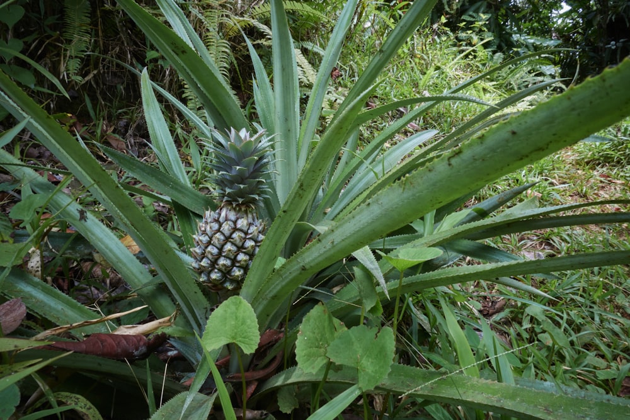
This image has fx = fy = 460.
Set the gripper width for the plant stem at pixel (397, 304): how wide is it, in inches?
0.2 in.
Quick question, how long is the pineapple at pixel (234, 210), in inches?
9.8 in.
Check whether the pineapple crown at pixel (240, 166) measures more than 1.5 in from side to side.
Yes.
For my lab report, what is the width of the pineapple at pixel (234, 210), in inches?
3.6 in.
